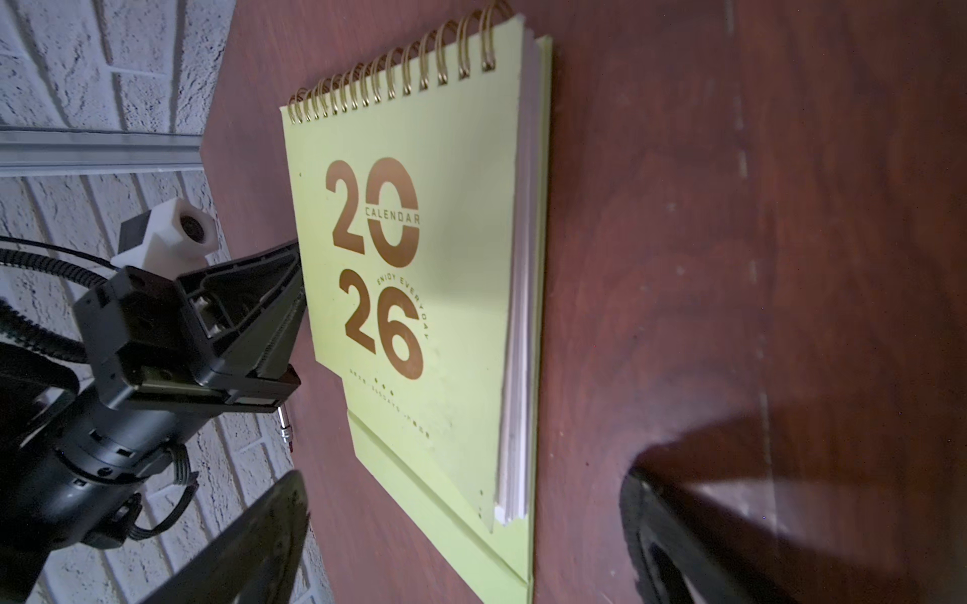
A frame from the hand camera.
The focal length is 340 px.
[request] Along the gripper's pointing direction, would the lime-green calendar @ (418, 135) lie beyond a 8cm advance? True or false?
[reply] False
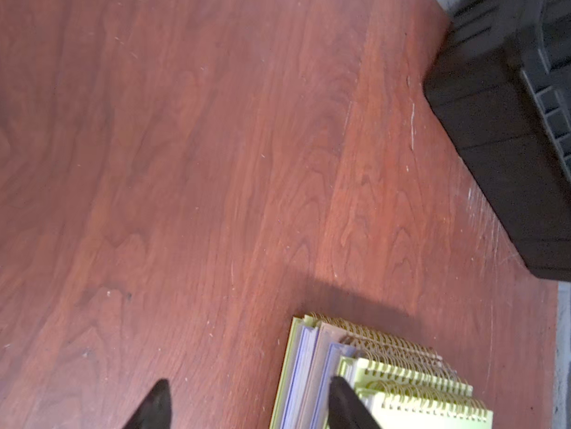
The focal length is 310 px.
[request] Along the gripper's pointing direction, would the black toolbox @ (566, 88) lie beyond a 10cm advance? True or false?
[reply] True
